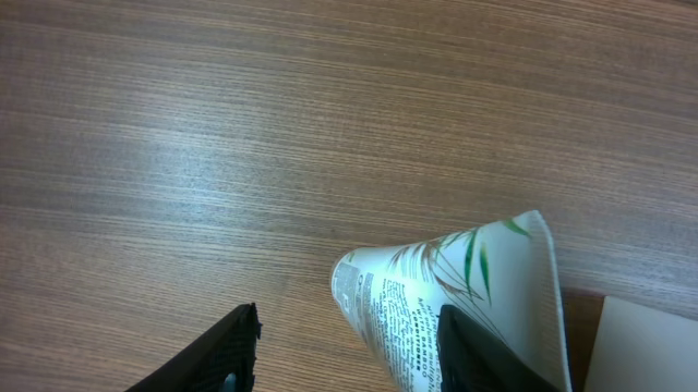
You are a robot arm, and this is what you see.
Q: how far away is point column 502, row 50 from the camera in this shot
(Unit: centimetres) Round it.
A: 29 cm from the camera.
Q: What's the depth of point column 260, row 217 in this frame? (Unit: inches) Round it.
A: That's 11 in.
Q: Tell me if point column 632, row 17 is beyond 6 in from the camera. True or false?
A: True
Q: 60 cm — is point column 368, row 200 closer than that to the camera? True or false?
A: True
